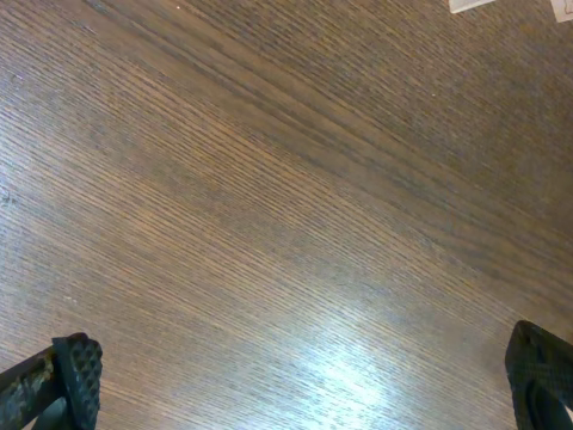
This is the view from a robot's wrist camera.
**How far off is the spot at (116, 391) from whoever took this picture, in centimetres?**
Maybe 22.3 cm.

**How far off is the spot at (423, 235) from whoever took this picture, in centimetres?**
Maybe 20.2 cm.

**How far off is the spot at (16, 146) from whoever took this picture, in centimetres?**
Maybe 17.7 cm.

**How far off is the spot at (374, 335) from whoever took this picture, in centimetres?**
Maybe 22.0 cm.

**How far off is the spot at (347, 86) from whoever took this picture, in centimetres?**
Maybe 17.6 cm.

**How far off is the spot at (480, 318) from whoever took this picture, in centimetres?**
Maybe 22.0 cm.

